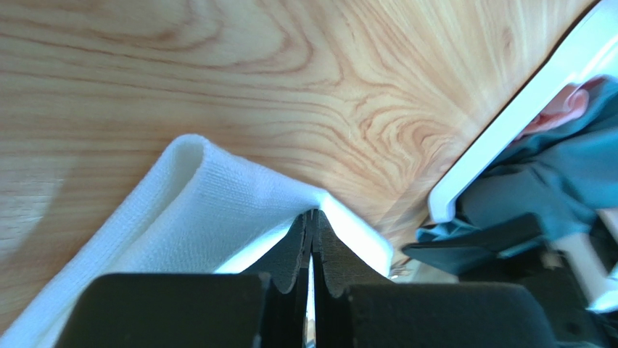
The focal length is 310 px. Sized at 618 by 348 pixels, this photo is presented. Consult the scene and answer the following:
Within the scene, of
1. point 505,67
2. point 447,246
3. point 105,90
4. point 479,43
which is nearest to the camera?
point 105,90

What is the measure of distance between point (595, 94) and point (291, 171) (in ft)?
1.055

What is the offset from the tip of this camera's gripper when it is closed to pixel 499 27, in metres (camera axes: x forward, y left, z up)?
(0.002, -0.092, 0.092)

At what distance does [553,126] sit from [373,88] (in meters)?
0.285

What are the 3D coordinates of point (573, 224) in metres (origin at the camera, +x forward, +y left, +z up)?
(0.258, -0.216, -0.040)

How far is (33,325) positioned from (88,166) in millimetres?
55

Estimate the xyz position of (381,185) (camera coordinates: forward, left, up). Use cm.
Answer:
(20.1, -4.3, -0.5)

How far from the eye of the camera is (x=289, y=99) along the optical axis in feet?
0.308

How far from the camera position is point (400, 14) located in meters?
0.099

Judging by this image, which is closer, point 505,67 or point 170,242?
point 170,242

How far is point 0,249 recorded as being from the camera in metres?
0.069

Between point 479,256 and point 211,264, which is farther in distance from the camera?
point 479,256

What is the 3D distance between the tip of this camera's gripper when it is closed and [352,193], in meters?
0.039

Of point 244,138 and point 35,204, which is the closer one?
point 35,204

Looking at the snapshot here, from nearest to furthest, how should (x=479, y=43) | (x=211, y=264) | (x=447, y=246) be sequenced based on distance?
(x=211, y=264) < (x=479, y=43) < (x=447, y=246)

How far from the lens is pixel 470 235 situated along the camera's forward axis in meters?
0.292

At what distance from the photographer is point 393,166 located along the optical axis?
7.52 inches

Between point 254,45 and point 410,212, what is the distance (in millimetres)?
269

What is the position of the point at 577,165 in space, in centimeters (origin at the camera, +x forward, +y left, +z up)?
(29.3, -24.9, 1.1)

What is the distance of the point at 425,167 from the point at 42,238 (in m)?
0.222

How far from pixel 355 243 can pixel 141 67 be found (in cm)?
17.4

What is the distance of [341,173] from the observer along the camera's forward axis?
0.497ft

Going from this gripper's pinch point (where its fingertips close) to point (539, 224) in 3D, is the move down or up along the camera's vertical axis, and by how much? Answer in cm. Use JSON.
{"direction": "down", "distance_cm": 2.3}

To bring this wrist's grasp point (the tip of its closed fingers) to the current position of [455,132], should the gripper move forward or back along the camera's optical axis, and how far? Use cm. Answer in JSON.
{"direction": "forward", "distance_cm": 7.5}

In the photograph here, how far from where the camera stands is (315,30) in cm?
8.3

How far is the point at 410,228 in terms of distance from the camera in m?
0.368

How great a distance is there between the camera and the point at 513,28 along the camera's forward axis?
0.536ft
